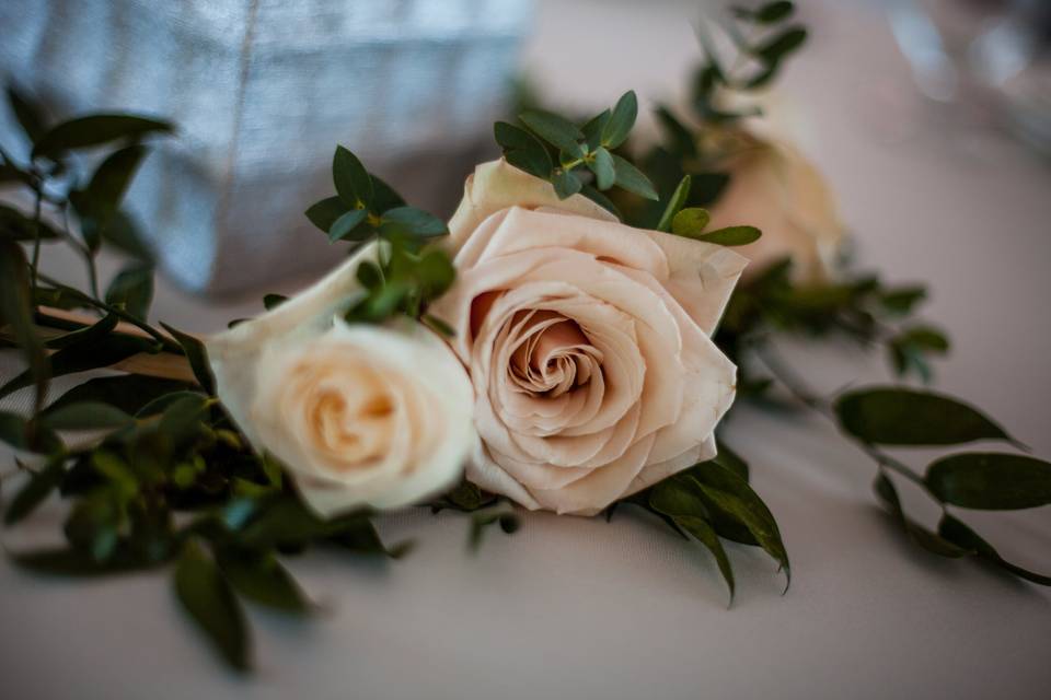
Query: From this photo, how wide is the eucalyptus sprig at (576, 150)? A rough figure will do. Answer in a sentence.
Result: My estimate is 4 centimeters.
Query: Of the eucalyptus sprig at (576, 150) and the green leaf at (911, 418), which lies nearer to the camera? Tell me briefly.
Result: The eucalyptus sprig, I think.
Query: Can you tell whether the green leaf at (911, 418) is broader than 4 centimeters? Return a boolean.
Result: false
